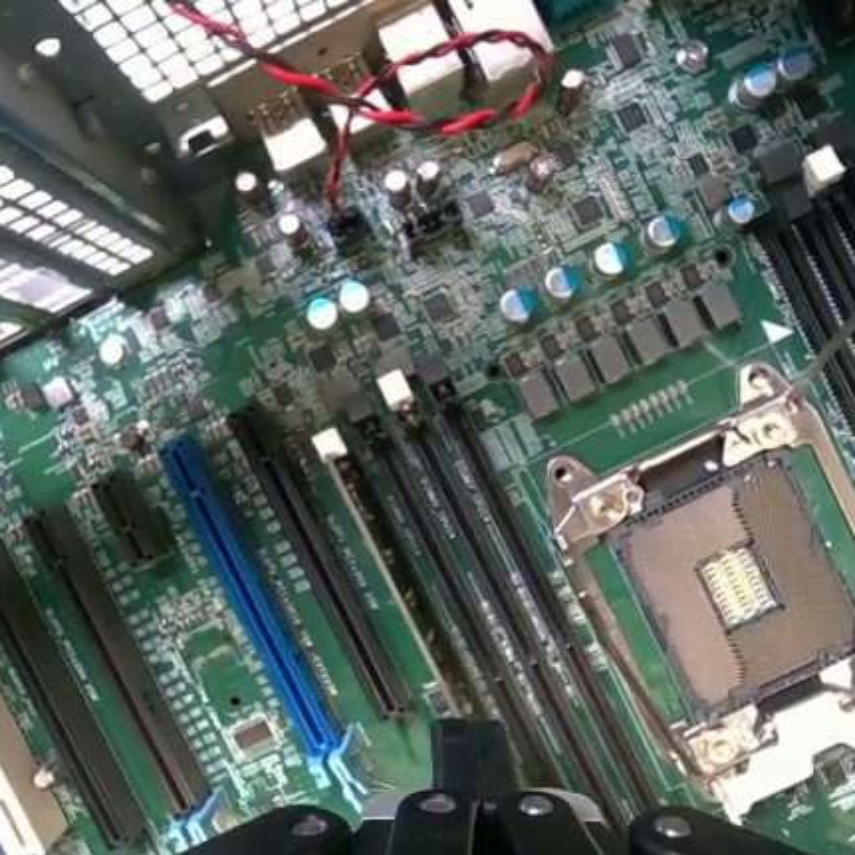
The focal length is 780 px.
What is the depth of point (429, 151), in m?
0.20
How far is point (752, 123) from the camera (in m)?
0.20
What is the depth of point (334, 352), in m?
0.21
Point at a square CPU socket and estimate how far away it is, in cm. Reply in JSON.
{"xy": [731, 568], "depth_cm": 20.6}
